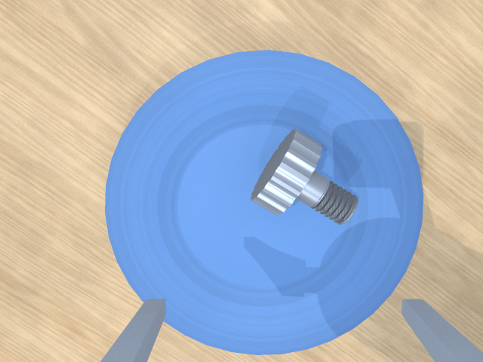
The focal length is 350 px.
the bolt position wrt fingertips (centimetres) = right by 1.2, up by 3.2 and forward by 6.8
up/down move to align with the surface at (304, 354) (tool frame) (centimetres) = down by 11.3
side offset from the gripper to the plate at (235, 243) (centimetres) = left by 2.1
